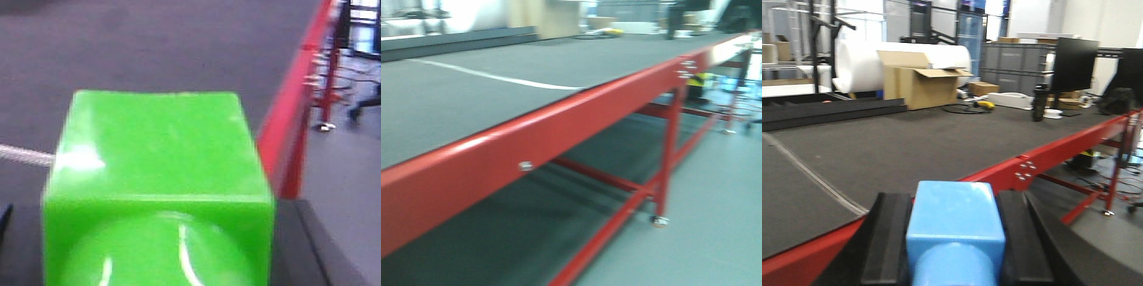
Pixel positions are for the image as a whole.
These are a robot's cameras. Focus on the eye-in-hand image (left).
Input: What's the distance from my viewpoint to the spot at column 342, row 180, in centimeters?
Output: 286.0 cm
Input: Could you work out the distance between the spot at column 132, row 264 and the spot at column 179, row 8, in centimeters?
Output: 141.2 cm
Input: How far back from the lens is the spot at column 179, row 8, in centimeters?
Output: 145.4 cm
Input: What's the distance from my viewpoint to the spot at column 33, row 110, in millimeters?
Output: 853 mm
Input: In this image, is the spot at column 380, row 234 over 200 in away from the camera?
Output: Nope
